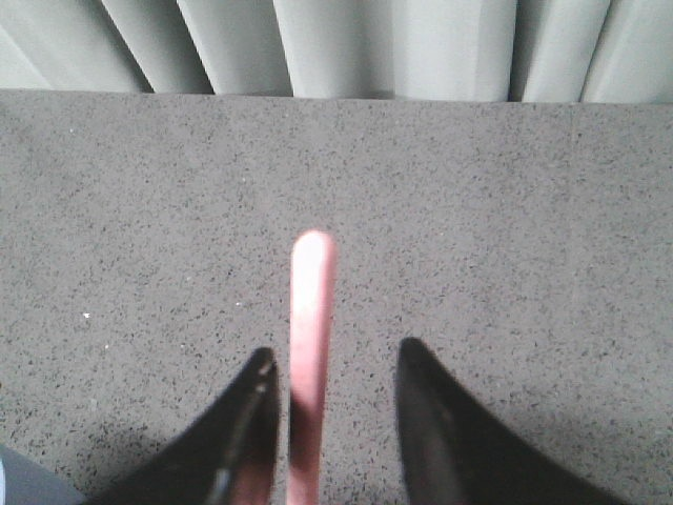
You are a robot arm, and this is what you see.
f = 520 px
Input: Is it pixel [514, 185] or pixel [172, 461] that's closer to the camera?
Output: Pixel [172, 461].
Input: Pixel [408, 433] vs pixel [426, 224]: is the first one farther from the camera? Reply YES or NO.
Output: NO.
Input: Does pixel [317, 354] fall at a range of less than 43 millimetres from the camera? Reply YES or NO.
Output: NO.
